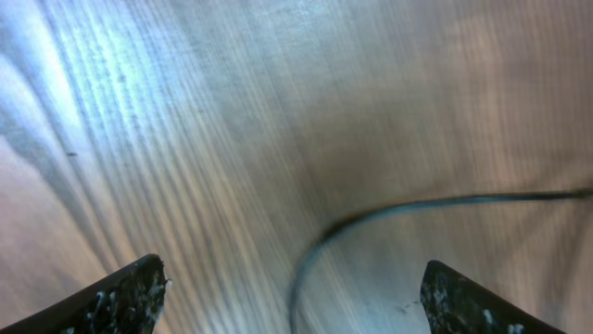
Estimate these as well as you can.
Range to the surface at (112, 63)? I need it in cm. 14.6 cm.
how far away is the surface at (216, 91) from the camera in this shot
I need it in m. 0.146 m.
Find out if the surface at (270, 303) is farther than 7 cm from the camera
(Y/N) Y.
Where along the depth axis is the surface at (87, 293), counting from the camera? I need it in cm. 6.6 cm.
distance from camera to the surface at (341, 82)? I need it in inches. 5.5 in.
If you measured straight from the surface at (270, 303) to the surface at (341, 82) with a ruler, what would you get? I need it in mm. 130 mm.
